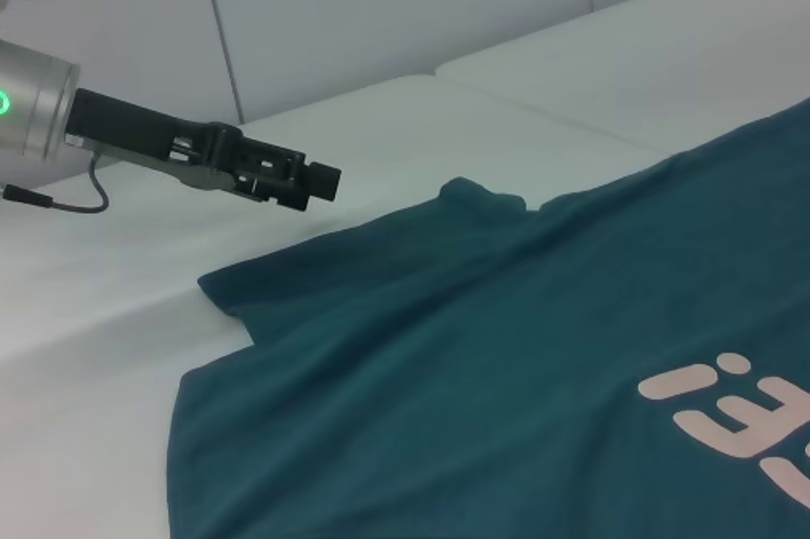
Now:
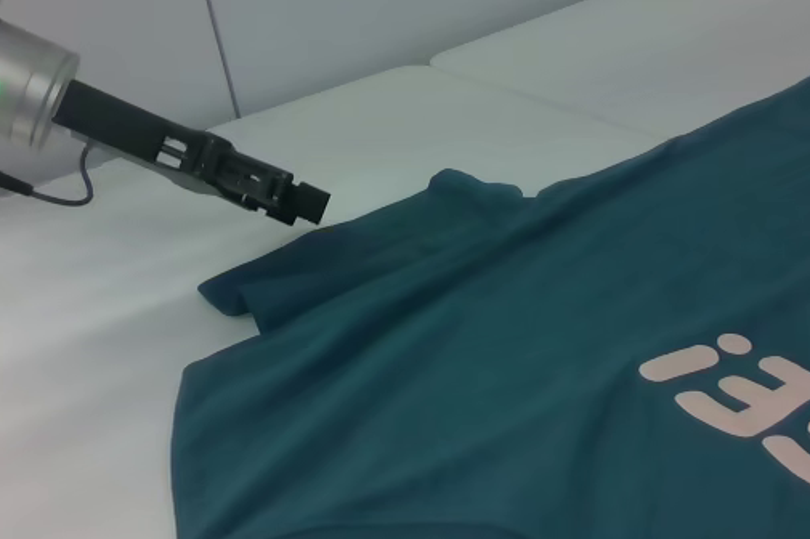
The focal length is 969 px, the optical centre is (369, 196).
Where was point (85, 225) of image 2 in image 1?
[92, 224]
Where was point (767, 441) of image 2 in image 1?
[764, 463]
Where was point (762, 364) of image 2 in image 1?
[761, 385]
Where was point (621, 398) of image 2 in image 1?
[619, 416]
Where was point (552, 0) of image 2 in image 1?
[559, 12]
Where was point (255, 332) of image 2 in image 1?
[250, 342]
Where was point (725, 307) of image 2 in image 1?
[726, 326]
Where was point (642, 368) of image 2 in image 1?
[641, 386]
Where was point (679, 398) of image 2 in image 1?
[677, 417]
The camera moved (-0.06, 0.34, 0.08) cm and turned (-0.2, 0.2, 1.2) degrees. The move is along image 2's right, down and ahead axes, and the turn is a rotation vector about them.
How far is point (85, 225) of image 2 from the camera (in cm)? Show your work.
Match in image 1: (92, 224)
Lens distortion: small
Without the rotation = (92, 224) rotated by (0.2, -0.2, -1.2) degrees = (89, 226)
Parallax in x = 89 - 85 = 4 px, too small to triangulate
Depth ≈ 70.4 cm
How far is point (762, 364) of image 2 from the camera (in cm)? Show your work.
Match in image 1: (761, 385)
Lens distortion: small
Without the rotation = (761, 385) rotated by (0.2, -0.2, -1.2) degrees = (761, 373)
Parallax in y = 373 - 364 = 9 px, too small to triangulate
Depth ≈ 40.1 cm
